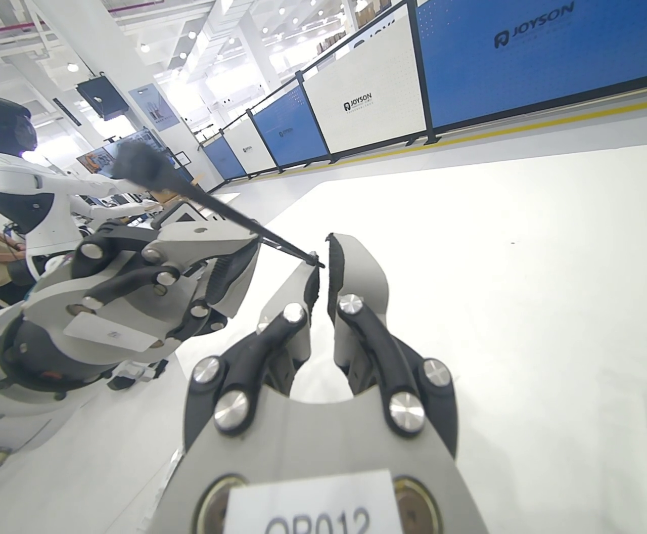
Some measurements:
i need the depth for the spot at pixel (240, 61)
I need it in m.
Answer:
4.79m
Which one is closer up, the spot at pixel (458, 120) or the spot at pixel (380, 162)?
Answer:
the spot at pixel (458, 120)
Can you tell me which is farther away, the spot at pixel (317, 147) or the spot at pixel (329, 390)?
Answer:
the spot at pixel (317, 147)
